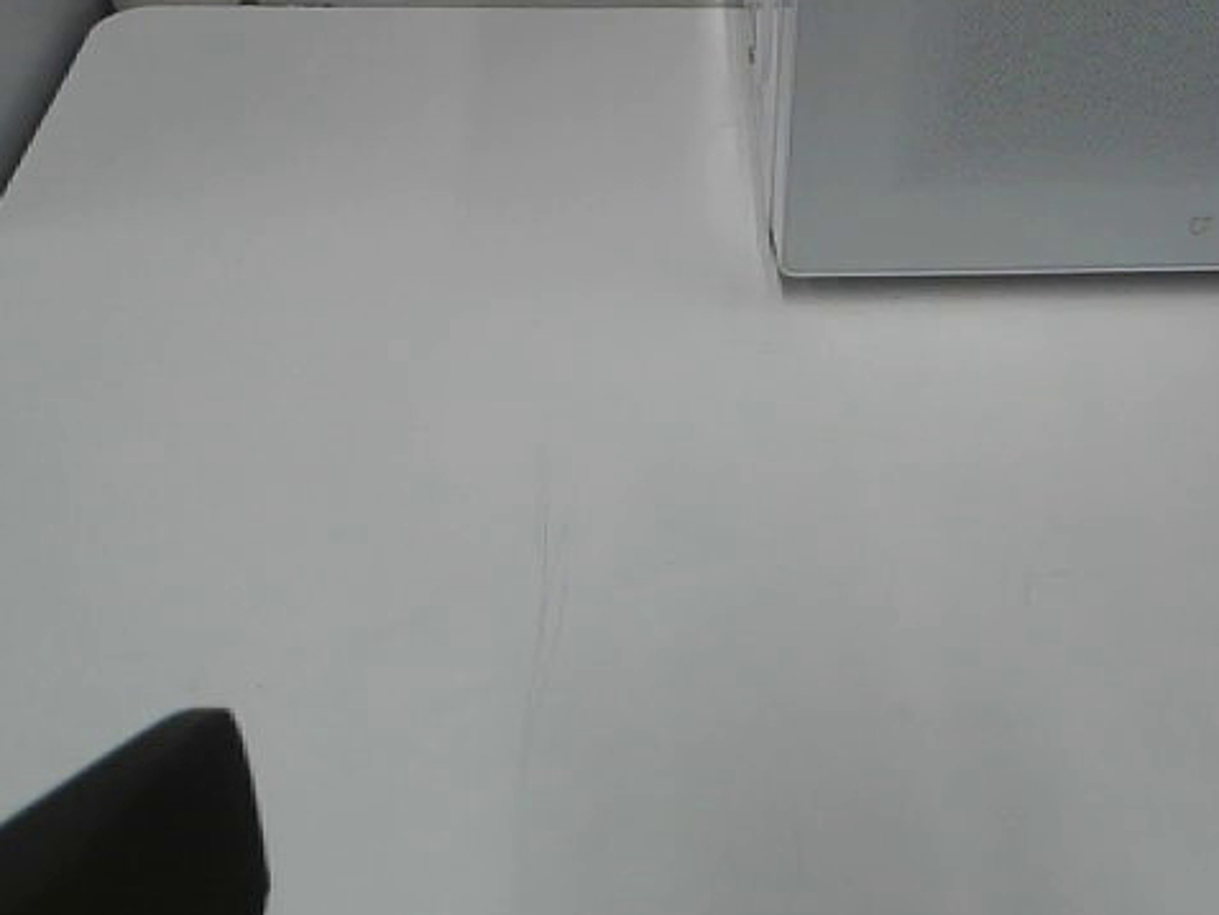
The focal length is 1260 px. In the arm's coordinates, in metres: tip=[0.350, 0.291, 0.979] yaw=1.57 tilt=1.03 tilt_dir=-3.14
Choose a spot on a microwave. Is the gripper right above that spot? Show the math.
Microwave: at (1000, 90)
Going straight down, the gripper lands: below the picture
Offset right in the picture ≈ 0.088 m
Offset up in the picture ≈ 0.349 m
Picture right, in the arm's axes = (cos(yaw), sin(yaw)) = (cos(1.57), sin(1.57)) = (0.001, 1.000)
Picture up, in the arm's axes = (-sin(yaw), cos(yaw)) = (-1.000, 0.001)
Move = offset right × picture right + offset up × picture up = 0.088 × (0.001, 1.000) + 0.349 × (-1.000, 0.001) = (-0.349, 0.088) m
Goal = tip + move = (0.350, 0.291) + (-0.349, 0.088) = (0.001, 0.379) m
Distance to move = √((-0.349)² + 0.088²) = 0.360 m
Lined up (within 0.02 m)? 0.360 ≥ 0.02, so no
